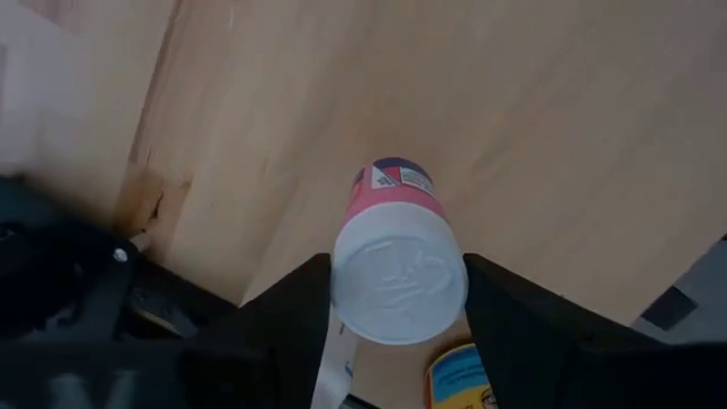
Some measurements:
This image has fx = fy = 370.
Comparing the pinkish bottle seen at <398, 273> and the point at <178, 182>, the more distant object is the point at <178, 182>.
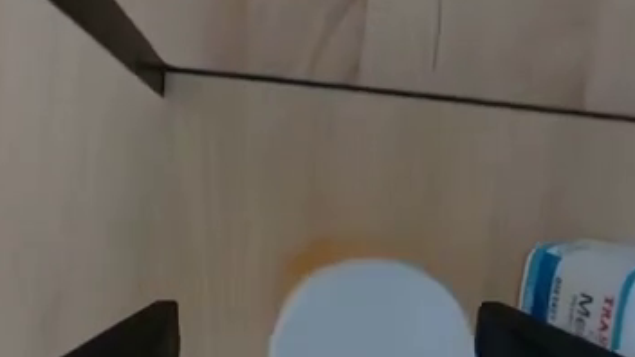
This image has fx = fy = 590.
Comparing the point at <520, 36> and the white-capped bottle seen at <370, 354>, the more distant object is the point at <520, 36>.
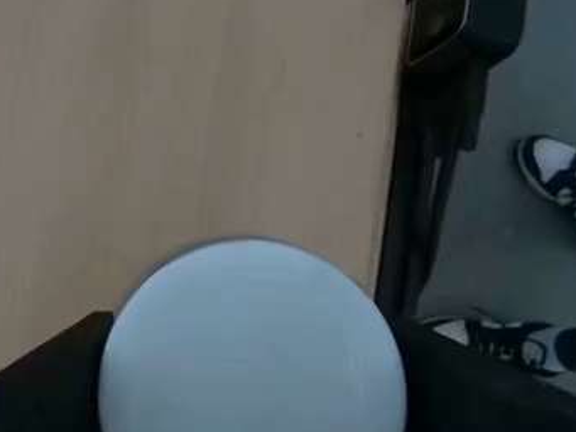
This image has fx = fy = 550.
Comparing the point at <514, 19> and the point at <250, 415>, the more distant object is the point at <514, 19>.
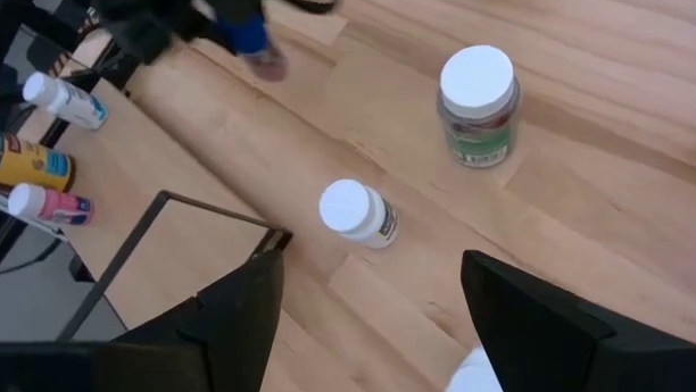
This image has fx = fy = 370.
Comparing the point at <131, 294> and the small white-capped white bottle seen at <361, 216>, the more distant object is the point at <131, 294>.
